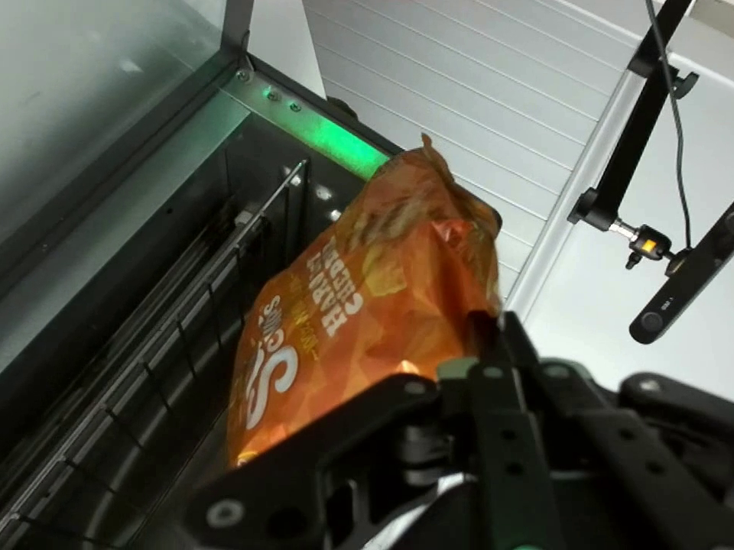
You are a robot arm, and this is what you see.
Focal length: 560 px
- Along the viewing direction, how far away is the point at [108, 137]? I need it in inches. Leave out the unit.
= 9.9
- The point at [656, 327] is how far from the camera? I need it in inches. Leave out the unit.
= 21.1
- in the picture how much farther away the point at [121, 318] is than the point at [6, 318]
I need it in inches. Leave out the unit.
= 3.7
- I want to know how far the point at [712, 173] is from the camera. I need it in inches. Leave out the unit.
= 58.5
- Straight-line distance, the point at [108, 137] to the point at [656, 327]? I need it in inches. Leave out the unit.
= 19.6
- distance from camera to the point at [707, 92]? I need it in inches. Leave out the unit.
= 60.4
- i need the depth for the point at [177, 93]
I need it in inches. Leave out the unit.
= 11.0
